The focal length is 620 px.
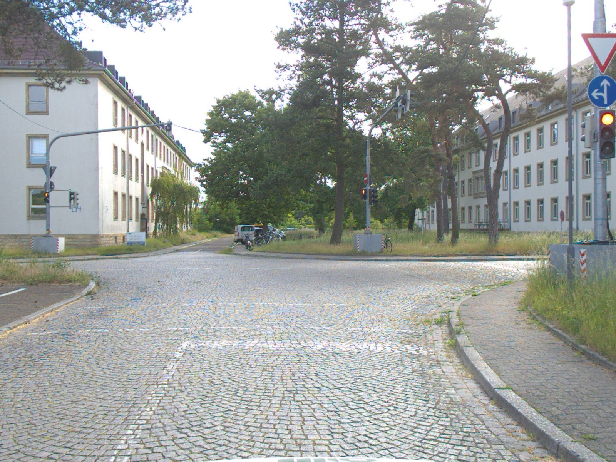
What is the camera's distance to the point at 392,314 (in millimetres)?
11341

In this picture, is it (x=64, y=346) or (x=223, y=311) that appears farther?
(x=223, y=311)

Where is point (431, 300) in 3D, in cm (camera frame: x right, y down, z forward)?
(266, 143, 1347)

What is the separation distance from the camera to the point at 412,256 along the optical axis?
103ft

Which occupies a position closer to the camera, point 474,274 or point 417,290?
point 417,290

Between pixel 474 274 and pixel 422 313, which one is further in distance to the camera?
pixel 474 274

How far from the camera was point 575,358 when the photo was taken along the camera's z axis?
7.04 metres

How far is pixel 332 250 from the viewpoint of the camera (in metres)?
34.4

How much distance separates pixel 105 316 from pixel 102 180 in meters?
35.4

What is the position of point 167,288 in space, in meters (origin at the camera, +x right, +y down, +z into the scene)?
(-3.58, 1.39, 15.79)

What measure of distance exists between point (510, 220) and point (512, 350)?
2636 inches

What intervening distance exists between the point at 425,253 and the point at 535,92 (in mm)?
9233

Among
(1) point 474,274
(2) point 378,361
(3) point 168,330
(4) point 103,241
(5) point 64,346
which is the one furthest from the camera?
(4) point 103,241

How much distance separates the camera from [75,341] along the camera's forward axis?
8.50m

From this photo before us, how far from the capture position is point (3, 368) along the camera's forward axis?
7.07 m

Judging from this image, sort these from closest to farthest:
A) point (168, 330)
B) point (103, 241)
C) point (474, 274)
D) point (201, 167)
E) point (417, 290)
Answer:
point (168, 330) → point (417, 290) → point (474, 274) → point (103, 241) → point (201, 167)

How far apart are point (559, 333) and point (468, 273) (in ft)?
41.8

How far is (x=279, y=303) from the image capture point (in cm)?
1257

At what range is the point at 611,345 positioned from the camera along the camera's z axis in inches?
271

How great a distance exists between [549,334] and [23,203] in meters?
41.6

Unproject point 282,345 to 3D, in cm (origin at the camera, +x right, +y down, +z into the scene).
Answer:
(-32, 141, 801)

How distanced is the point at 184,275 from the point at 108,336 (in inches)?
437

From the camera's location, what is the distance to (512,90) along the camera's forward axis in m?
31.7
